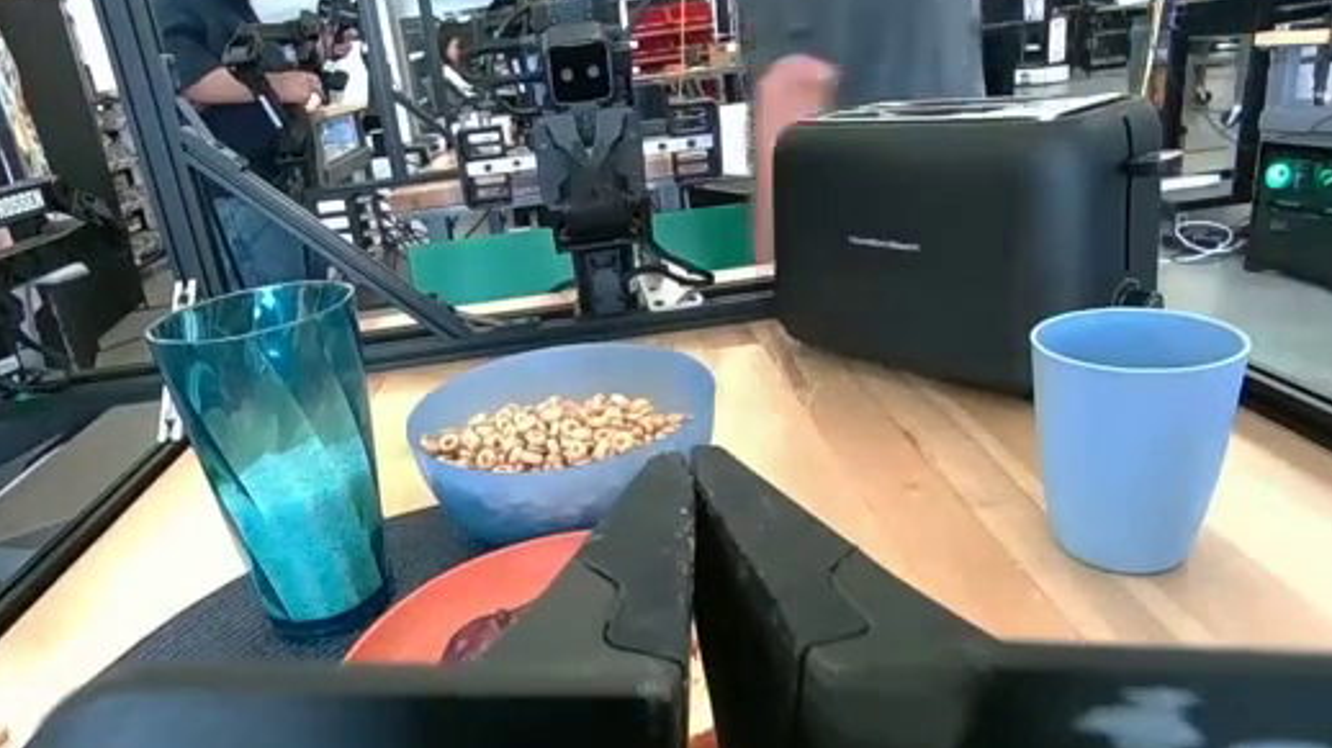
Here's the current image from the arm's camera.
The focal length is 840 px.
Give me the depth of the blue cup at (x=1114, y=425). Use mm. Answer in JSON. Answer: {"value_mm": 337}
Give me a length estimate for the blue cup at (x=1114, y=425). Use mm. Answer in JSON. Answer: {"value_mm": 118}
